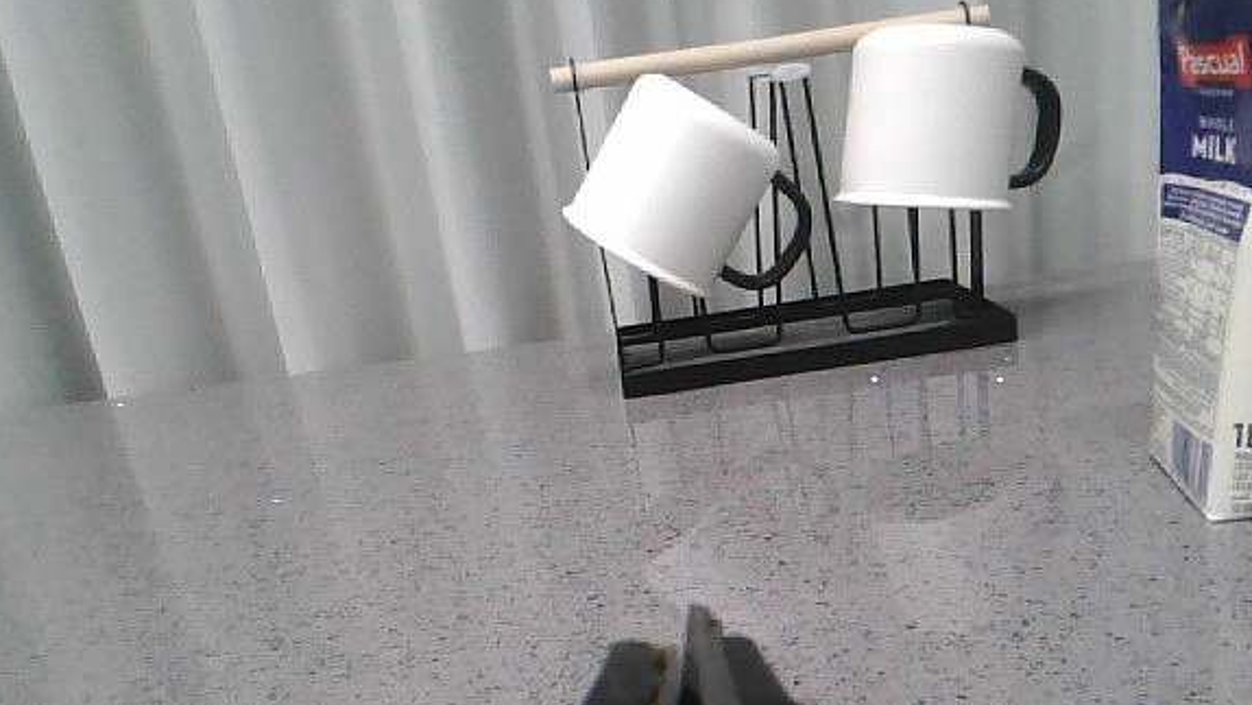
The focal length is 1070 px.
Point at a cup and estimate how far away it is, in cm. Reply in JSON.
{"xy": [679, 177], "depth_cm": 53.8}
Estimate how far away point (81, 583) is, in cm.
45.6
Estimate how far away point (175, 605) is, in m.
0.419
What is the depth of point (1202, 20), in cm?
34.5
